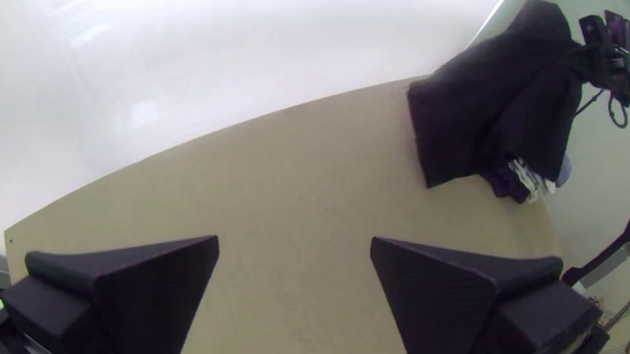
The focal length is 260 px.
**What distance separates pixel <104, 74> from pixel <124, 162> (centimeters)?**
22.7

**What distance separates pixel <112, 117> from pixel <183, 182> (centimeters)?**
19.9

**What distance separates pixel <267, 316> from pixel <313, 289> (centimeters)?**
7.1

**For pixel <124, 162> and pixel <112, 117>, how much farther from the camera is the first (centimeters)?**
9.6

**Judge whether pixel <303, 165> lies more than 30 centimeters away from the camera.**
Yes.

**From where this photo was taken, how far away is pixel <183, 182> (centimeters)?**
32.6

**Find the depth of pixel <104, 74>. (Unit: centimeters)**
26.3

**Pixel <313, 289> is how far from the camera (centimeters)?**
31.5

